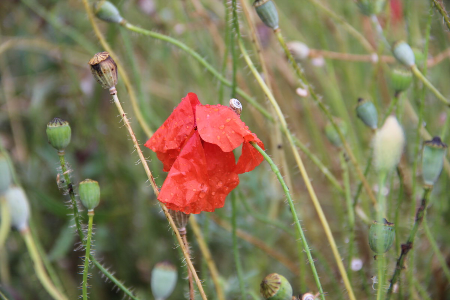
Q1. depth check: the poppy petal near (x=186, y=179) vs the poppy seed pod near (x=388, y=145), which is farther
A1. The poppy petal.

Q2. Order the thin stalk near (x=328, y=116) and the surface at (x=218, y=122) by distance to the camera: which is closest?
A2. The surface at (x=218, y=122).

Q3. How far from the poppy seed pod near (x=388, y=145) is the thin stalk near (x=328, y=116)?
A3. 69 mm.

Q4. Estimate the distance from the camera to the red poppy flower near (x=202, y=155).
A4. 200 mm.

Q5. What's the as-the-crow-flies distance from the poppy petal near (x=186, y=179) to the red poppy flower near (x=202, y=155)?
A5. 11 mm.

